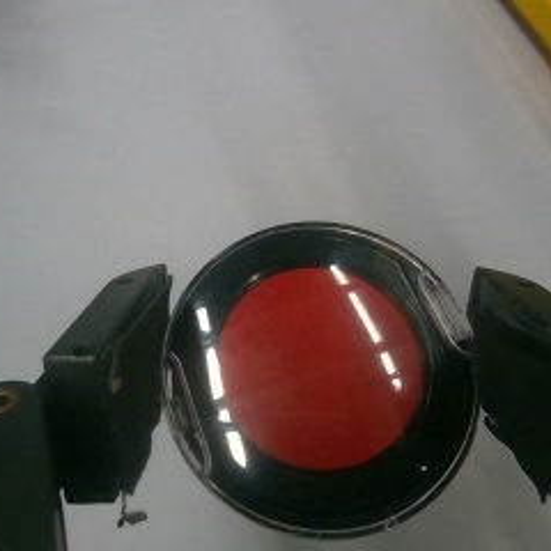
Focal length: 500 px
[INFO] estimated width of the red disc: 0.03 metres
